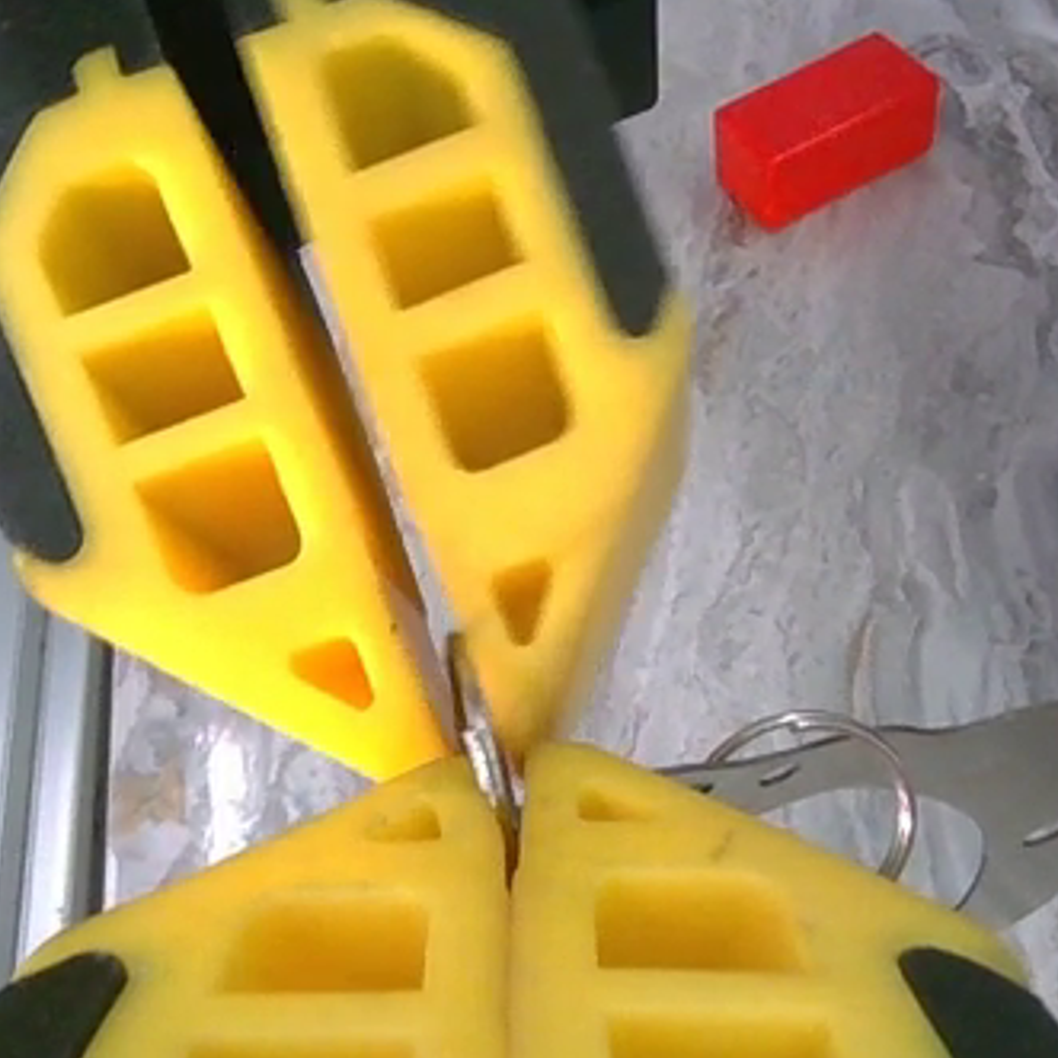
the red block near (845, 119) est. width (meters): 0.04
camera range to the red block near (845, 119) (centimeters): 36
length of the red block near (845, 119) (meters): 0.07
